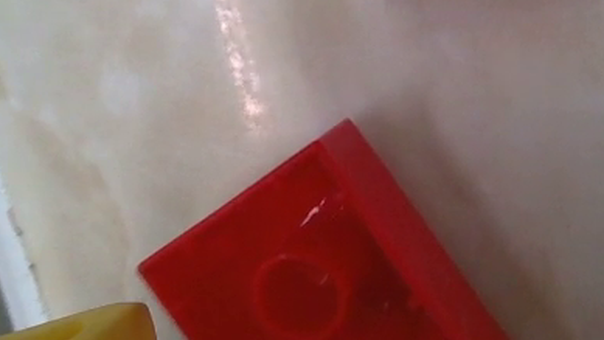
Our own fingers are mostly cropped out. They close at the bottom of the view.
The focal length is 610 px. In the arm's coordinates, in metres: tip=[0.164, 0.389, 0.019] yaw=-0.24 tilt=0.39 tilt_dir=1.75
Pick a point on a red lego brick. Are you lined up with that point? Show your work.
Red lego brick: pixel (315, 292)
Spot straight below the gripper: (397, 335)
Error right in the image ≈ -0.009 m
Error up in the image ≈ 0.011 m
Image right, in the arm's axes = (cos(yaw), sin(yaw)) = (cos(-0.24), sin(-0.24)) = (0.971, -0.238)
Image up, in the arm's axes = (-sin(yaw), cos(yaw)) = (0.238, 0.971)
Move = error right × image right + error up × image up = -0.009 × (0.971, -0.238) + 0.011 × (0.238, 0.971) = (-0.006, 0.013) m
Target = tip + move = (0.164, 0.389) + (-0.006, 0.013) = (0.158, 0.402) m
Length of the move = √((-0.006)² + 0.013²) = 0.014 m
Lined up (within 0.02 m)? 0.014 < 0.02, so yes
